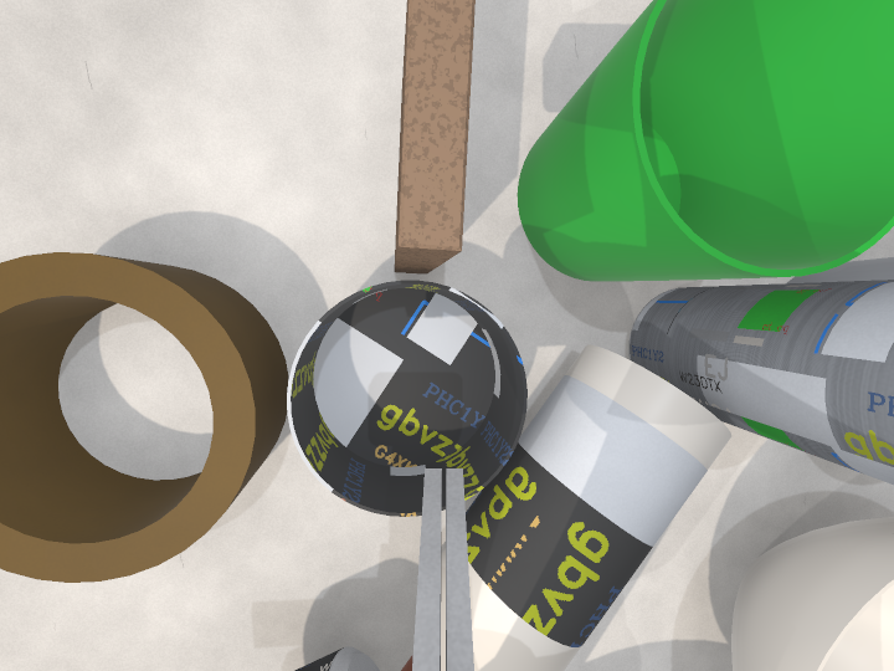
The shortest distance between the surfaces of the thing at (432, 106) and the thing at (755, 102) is 3.5 cm.
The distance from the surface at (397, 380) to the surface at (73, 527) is 11.8 cm.
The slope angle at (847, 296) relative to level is 90 degrees.
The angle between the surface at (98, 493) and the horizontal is 90 degrees.
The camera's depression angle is 81 degrees.
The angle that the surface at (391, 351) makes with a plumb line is 90 degrees.
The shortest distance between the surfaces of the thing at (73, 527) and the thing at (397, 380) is 0.9 cm.
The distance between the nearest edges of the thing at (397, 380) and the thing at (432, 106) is 0.5 cm.
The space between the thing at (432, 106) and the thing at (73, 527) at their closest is 5.6 cm.
